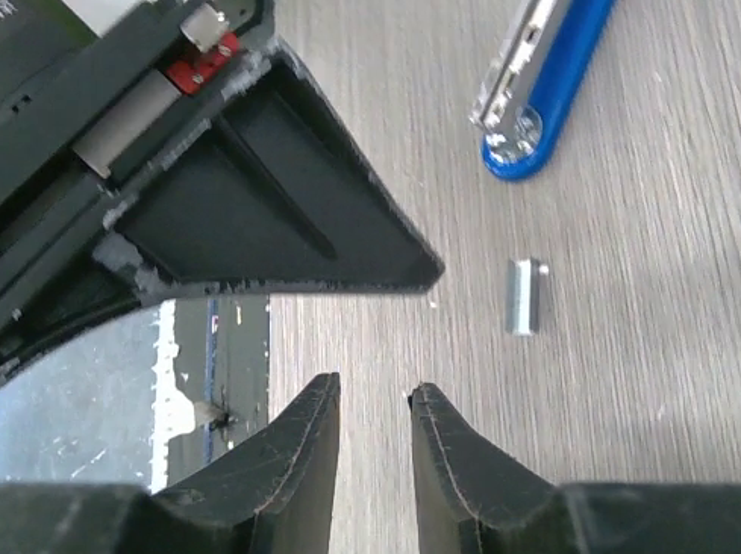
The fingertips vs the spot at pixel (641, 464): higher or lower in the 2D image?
Higher
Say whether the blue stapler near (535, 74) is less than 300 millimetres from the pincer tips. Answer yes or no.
Yes
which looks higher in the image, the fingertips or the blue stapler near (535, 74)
The blue stapler near (535, 74)
